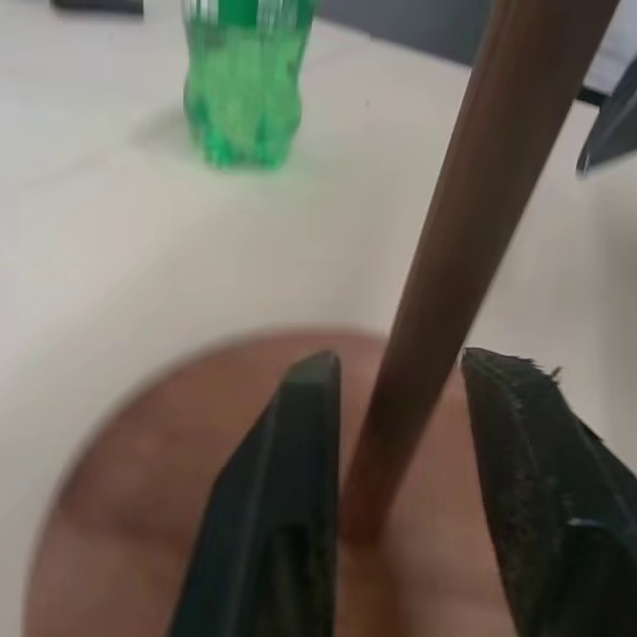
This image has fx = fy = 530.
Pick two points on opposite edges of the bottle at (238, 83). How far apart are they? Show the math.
True size ≈ 5.5 cm
Opposite edges: (186, 83), (297, 83)
Size in the image = 297 − 186 = 111 px
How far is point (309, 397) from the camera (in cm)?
7.7
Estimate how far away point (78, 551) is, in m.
0.113
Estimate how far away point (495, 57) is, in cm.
5.7
